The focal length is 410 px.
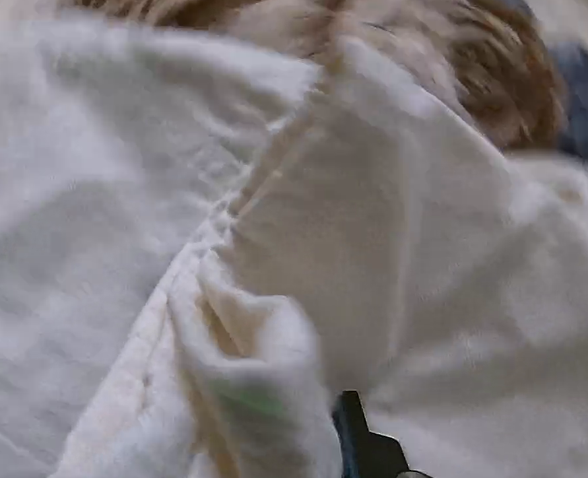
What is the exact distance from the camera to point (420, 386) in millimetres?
111

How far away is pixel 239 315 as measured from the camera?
9.9cm

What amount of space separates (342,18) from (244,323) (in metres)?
0.163

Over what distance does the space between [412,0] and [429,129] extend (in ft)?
0.408

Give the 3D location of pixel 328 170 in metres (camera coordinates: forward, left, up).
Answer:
(0.117, -0.010, 0.020)

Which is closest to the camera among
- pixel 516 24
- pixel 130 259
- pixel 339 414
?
pixel 339 414

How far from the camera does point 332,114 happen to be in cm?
11.6

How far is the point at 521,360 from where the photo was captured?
10.9cm

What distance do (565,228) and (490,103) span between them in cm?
8.3

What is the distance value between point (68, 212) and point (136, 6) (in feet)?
0.469

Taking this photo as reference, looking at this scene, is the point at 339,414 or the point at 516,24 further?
the point at 516,24

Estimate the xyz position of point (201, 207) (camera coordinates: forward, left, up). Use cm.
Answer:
(14.1, 3.2, 1.1)

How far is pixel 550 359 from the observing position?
10.8cm

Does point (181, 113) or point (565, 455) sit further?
point (181, 113)

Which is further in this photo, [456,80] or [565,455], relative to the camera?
[456,80]

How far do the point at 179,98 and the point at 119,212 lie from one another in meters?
0.056

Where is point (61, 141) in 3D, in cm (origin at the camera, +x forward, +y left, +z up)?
(15.1, 9.9, 4.5)

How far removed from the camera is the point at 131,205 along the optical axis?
0.140m

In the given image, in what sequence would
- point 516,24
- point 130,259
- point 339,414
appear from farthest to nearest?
1. point 516,24
2. point 130,259
3. point 339,414

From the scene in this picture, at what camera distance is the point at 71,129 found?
0.508 ft

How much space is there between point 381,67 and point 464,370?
9.7 centimetres

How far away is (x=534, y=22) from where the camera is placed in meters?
0.189

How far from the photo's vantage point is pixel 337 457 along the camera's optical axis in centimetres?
8.1
